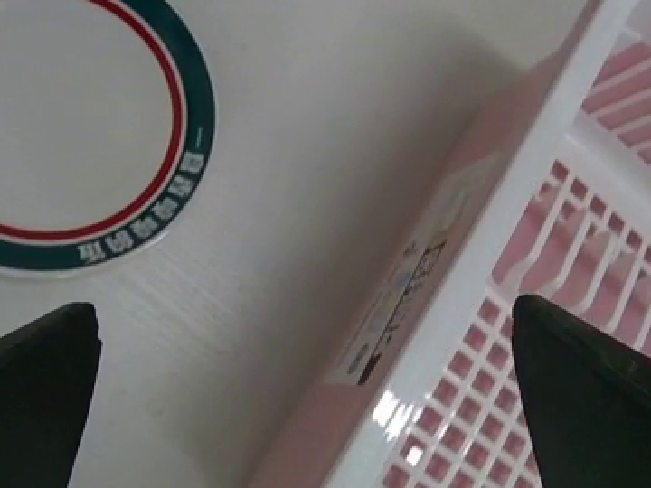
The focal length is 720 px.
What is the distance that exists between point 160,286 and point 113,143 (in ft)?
0.272

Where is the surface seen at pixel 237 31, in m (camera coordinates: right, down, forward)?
(-0.054, -0.130, 0.432)

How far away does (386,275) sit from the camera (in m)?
0.417

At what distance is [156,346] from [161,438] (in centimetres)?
4.9

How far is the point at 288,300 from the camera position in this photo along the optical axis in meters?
0.423

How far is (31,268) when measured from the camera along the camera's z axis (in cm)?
36.7

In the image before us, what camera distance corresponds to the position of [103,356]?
378 mm

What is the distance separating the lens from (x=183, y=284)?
39.9 cm

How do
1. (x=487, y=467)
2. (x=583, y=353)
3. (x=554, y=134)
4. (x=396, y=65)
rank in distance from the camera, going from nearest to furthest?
1. (x=583, y=353)
2. (x=554, y=134)
3. (x=487, y=467)
4. (x=396, y=65)

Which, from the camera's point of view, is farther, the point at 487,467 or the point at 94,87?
the point at 487,467

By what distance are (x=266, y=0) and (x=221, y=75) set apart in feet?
0.197

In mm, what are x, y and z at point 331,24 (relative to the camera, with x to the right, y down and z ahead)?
(4, -142, 459)

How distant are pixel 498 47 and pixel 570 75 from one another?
0.186 m

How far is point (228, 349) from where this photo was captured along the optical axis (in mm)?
405

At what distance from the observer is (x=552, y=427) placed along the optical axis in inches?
4.86

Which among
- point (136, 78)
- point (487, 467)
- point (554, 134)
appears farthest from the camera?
point (487, 467)

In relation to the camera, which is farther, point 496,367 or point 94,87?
point 496,367

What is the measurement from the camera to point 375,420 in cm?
27.3

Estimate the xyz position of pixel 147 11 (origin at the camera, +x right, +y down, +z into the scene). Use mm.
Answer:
(-102, -133, 405)

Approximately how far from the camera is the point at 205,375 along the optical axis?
0.398 m

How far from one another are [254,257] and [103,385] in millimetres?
108

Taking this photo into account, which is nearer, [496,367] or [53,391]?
[53,391]

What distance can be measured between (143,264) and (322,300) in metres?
0.108
